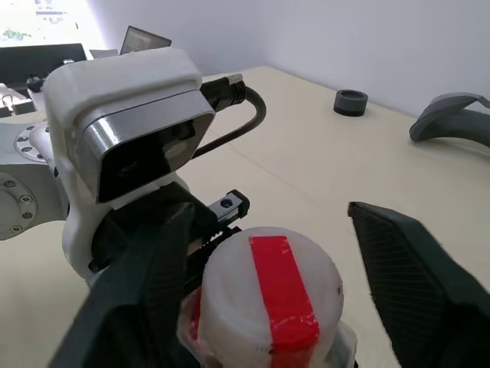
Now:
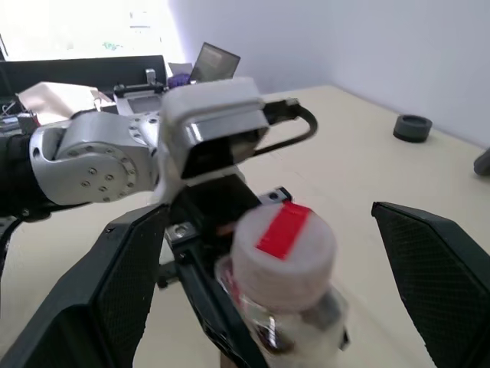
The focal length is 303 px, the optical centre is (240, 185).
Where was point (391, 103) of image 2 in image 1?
[326, 80]
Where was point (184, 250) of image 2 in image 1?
moved
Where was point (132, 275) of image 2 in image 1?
on the gripper
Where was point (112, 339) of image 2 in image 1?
on the gripper
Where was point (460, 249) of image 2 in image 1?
on the gripper
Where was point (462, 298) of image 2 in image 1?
on the gripper
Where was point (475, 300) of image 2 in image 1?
on the gripper
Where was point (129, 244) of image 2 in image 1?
on the gripper
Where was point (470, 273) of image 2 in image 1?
on the gripper
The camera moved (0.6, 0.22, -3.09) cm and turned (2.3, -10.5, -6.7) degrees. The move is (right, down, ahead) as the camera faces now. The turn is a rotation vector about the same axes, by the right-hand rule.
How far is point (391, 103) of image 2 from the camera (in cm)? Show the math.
Same point in image 1: (326, 80)
Lens distortion: small
Corrected for the turn = (326, 80) rotated by (-2.3, 10.5, 6.7) degrees = (400, 101)
Parallax in x = 400 − 391 = 9 px, too small to triangulate
Depth by eye ≈ 71.9 cm
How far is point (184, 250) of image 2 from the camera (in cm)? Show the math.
Same point in image 1: it moved, so can't triangulate
Depth by eye ≈ 15.2 cm
